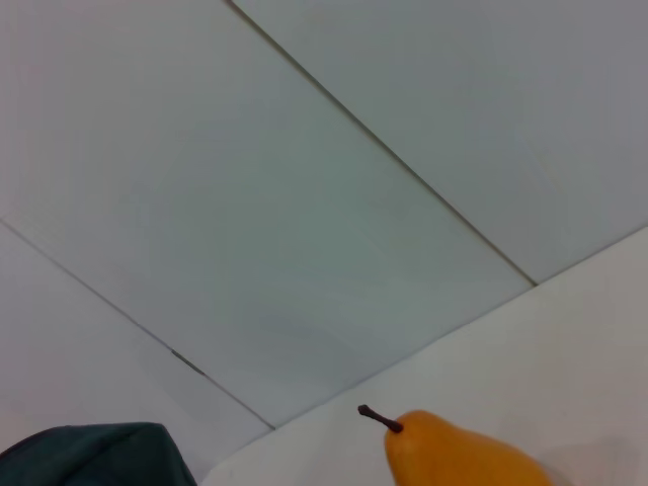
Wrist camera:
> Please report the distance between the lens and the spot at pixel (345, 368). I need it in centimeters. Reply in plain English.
Its depth is about 59.5 centimetres.
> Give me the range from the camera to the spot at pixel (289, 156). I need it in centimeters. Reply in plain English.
The camera is 44.6 centimetres from the spot at pixel (289, 156).
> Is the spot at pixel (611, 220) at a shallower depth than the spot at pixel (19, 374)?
Yes.
